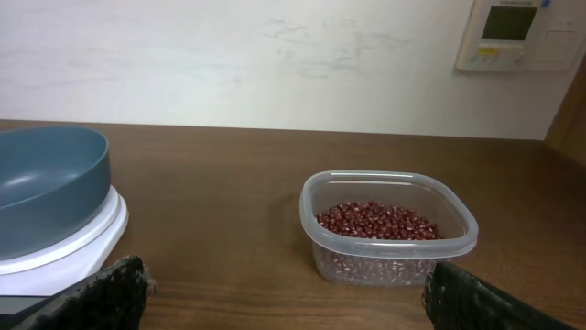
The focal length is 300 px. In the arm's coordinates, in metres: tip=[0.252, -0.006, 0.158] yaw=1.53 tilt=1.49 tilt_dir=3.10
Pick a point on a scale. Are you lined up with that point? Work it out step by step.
Scale: at (39, 273)
Going straight down, the gripper lands: below the image
Error right in the image ≈ -0.222 m
Error up in the image ≈ 0.114 m
Image right, in the arm's axes = (cos(yaw), sin(yaw)) = (cos(1.53), sin(1.53)) = (0.041, 0.999)
Image up, in the arm's axes = (-sin(yaw), cos(yaw)) = (-0.999, 0.041)
Move = error right × image right + error up × image up = -0.222 × (0.041, 0.999) + 0.114 × (-0.999, 0.041) = (-0.123, -0.217) m
Goal = tip + move = (0.252, -0.006) + (-0.123, -0.217) = (0.129, -0.223) m
Distance to move = √((-0.123)² + (-0.217)²) = 0.249 m
Lined up (within 0.02 m)? 0.249 ≥ 0.02, so no
